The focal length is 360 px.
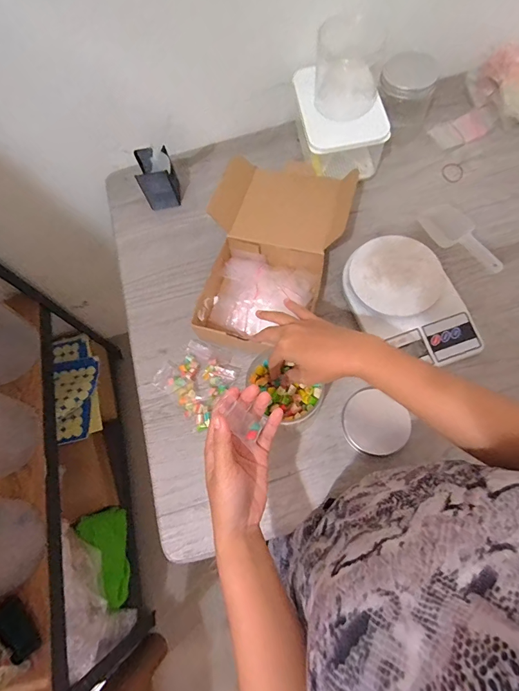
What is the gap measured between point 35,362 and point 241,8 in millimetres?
849

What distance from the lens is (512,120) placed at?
65.2 cm

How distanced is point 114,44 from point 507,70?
0.667 meters

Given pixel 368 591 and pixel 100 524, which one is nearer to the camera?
pixel 368 591

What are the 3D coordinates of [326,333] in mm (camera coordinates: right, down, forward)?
(69, -12, 369)

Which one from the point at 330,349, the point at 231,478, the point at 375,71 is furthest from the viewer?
the point at 375,71

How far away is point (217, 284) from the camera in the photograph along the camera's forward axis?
58.0 centimetres

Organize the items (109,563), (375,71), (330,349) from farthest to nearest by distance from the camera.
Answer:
(109,563)
(375,71)
(330,349)

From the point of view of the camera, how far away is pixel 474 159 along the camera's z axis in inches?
25.46

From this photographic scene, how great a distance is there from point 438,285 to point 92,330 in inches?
42.05

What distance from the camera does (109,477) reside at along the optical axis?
1.146 metres

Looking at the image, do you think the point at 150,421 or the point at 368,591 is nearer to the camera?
the point at 368,591

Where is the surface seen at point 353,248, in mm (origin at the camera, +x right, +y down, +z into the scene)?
(162, -168, 621)

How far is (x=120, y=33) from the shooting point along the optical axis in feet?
1.944

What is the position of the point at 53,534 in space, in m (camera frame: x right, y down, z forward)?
(-0.461, 0.425, 0.811)

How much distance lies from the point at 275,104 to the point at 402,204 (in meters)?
0.314

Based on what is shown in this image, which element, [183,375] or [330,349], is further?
[183,375]

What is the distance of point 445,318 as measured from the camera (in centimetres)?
53.3

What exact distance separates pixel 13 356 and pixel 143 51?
0.702 metres

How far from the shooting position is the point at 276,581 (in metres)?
0.329

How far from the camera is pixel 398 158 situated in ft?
2.169

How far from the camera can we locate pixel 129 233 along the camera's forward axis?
656 mm

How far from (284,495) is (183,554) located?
0.153 meters
